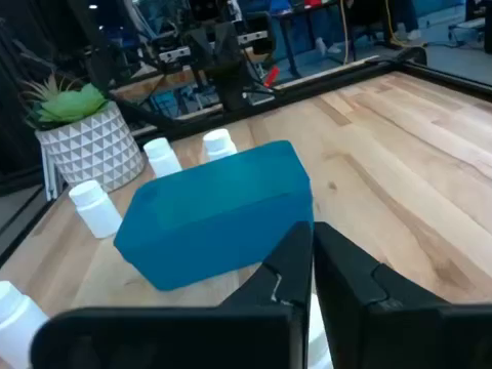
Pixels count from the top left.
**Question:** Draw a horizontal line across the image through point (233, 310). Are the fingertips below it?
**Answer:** No.

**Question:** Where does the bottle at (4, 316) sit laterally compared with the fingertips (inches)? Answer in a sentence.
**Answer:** I need to move sideways to line up with the bottle at (4, 316), and the move is 9.3 inches to the left.

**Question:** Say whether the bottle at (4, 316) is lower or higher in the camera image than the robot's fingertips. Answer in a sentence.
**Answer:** The bottle at (4, 316) is lower in the camera image.

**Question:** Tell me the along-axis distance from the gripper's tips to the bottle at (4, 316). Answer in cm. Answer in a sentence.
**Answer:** The forward offset of the bottle at (4, 316) from the gripper's fingertips along the tool axis is 11.3 centimeters.

